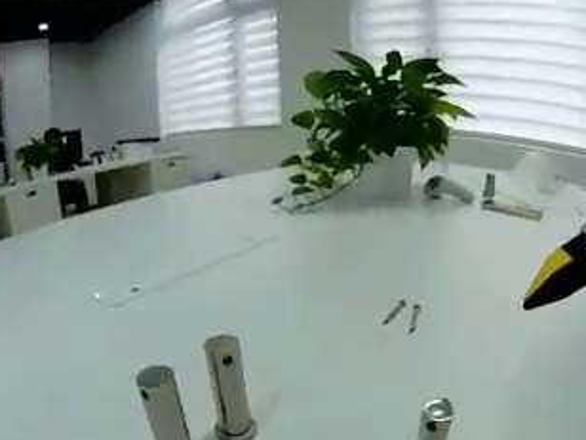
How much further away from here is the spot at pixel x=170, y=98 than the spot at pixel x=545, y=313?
roughly 3.74 m
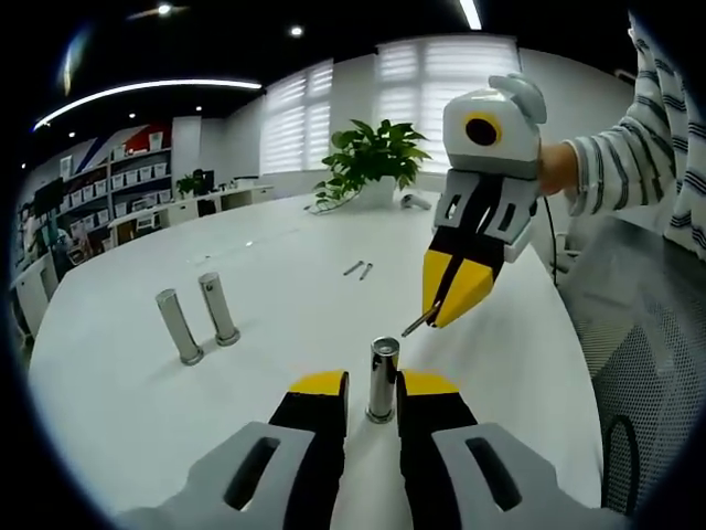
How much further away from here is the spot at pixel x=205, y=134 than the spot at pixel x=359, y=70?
roughly 1.39 m
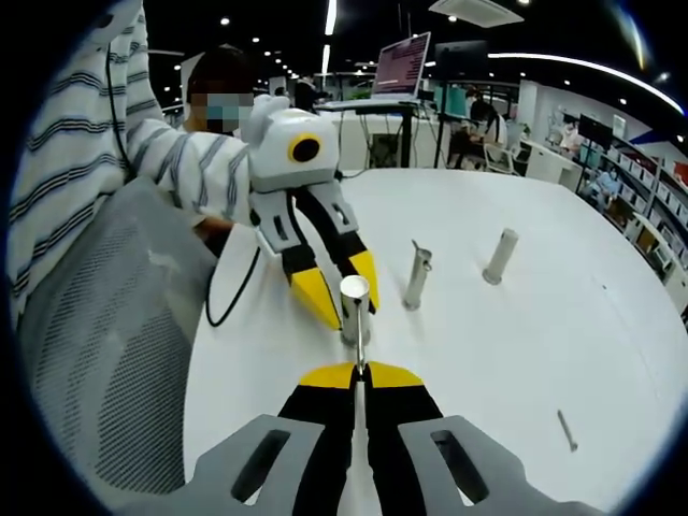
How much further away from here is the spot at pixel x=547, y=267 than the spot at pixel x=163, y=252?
roughly 0.06 m
